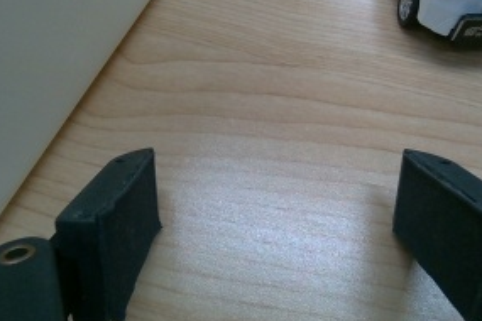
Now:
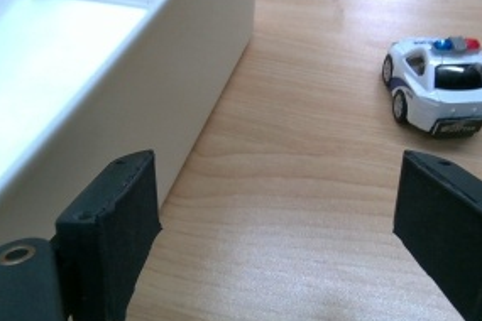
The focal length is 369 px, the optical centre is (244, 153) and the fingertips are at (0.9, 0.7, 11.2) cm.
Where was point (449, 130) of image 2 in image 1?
[475, 34]
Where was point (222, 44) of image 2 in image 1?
out of view
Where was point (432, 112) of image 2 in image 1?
[456, 4]
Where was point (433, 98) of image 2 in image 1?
out of view
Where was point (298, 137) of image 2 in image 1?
[266, 42]
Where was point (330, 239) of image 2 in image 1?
[300, 178]
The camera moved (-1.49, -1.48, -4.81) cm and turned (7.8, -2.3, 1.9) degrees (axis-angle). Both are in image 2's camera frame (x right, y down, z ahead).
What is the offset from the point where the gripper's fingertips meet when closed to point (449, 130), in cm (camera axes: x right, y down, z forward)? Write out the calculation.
Same point in image 1: (475, 34)
Lens distortion: small
With the camera's turn undone = (475, 34) rotated by (-7.8, 2.3, -1.9) degrees = (484, 77)
Disparity in y = 77 - 130 = -53 px
Pixels from centre = 77 - 153 = -76 px
Depth = (focal length × move down - pixels from centre × move ahead) / disparity = (369 × (-1.48) - (-76) × (-4.81)) / (-53) = (-546.12 - 365.56) / (-53) = -911.68 / (-53) = 17.2 cm
Right of the camera = (x - centre x) × depth / focal length = (449 - 244) × 17.2 / 369 = 9.6 cm
Down from the camera = (y - centre y) × depth / focal length = (130 - 153) × 17.2 / 369 = -1.1 cm
Offset = (right, down, depth) - fingertips = (9.6, -1.1, 17.2) - (0.9, 0.7, 11.2) = (8.7, -1.8, 6.0) cm
Between the fingers? no
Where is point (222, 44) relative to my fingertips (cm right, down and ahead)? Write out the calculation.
Same point in image 1: out of view, so can't triangulate
Depth by eye ≈ 18.6 cm
Right of the camera = (x - centre x) × depth / focal length = (222 - 244) × 18.6 / 369 = -1.1 cm
Down from the camera = (y - centre y) × depth / focal length = (44 - 153) × 18.6 / 369 = -5.5 cm
Offset = (right, down, depth) - fingertips = (-1.1, -5.5, 18.6) - (0.9, 0.7, 11.2) = (-2.0, -6.2, 7.4) cm
Between the fingers? no
